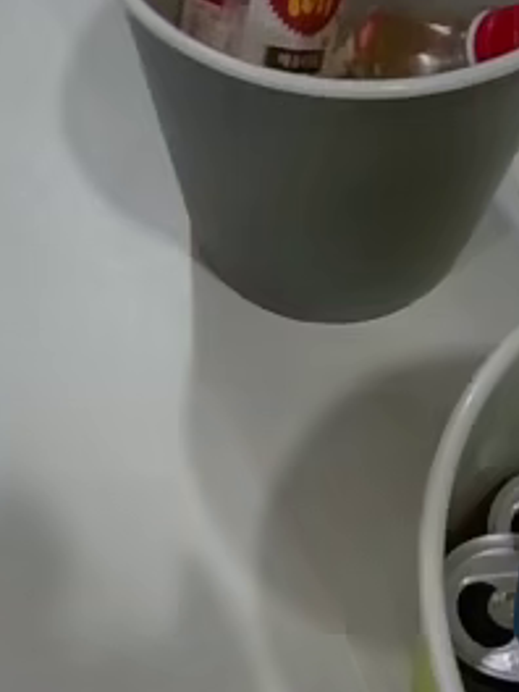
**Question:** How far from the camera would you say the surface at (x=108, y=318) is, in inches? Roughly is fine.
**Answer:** 22 in.

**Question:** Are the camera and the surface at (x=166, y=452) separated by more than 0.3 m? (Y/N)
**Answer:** Y.

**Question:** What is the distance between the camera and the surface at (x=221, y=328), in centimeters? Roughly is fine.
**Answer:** 56 cm.

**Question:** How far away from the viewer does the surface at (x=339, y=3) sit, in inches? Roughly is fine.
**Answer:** 17 in.

